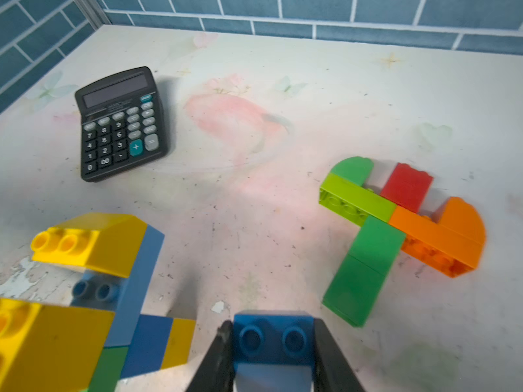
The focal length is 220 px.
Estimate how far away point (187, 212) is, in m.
0.261
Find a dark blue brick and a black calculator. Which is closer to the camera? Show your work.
Dark blue brick: pixel (10, 63), depth ≈ 46.7 cm
Black calculator: pixel (124, 131), depth ≈ 31.3 cm
Compare the depths: 31.3 < 46.7
Closer to the camera: black calculator
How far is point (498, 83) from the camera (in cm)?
27.4
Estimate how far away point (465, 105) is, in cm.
26.9
